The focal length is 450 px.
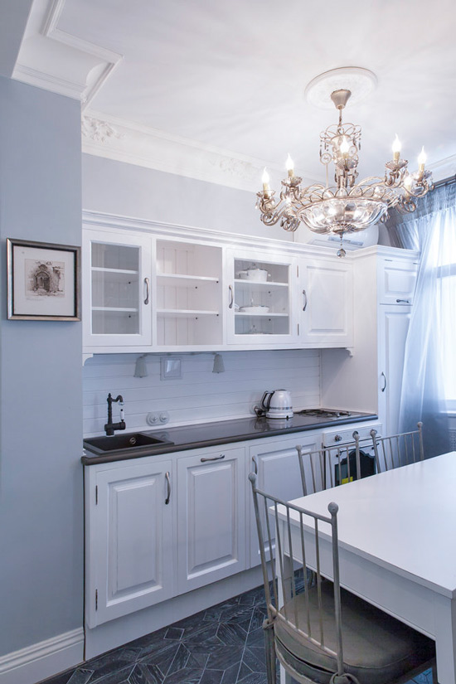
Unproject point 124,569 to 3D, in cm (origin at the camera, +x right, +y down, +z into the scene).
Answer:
(-51, 112, 221)

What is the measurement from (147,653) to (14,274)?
189 centimetres

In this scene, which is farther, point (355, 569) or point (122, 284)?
point (122, 284)

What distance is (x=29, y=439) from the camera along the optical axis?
2.01m

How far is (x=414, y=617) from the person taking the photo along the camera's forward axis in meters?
1.24

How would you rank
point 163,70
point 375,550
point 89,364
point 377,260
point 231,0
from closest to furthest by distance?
point 375,550 → point 231,0 → point 163,70 → point 89,364 → point 377,260

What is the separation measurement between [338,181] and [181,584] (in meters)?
2.19

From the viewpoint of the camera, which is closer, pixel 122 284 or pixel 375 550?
pixel 375 550

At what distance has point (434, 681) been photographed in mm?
1533

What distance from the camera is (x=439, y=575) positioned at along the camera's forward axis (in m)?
1.20

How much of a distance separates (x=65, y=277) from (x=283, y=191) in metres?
1.08

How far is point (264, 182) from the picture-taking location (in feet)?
6.69

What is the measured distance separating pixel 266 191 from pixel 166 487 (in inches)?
61.2

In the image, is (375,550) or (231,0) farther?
(231,0)

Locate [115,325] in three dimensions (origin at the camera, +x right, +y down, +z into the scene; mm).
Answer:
(-622, -92, 2484)

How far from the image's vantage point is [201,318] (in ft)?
10.0

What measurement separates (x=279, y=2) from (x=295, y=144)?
1.29 meters

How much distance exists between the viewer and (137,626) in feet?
7.55

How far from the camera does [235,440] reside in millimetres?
2617

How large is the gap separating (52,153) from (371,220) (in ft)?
4.96

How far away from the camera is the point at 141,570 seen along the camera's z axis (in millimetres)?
2258

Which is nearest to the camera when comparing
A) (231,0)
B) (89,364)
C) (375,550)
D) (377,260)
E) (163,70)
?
(375,550)

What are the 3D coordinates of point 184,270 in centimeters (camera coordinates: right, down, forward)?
(-30, -49, 307)
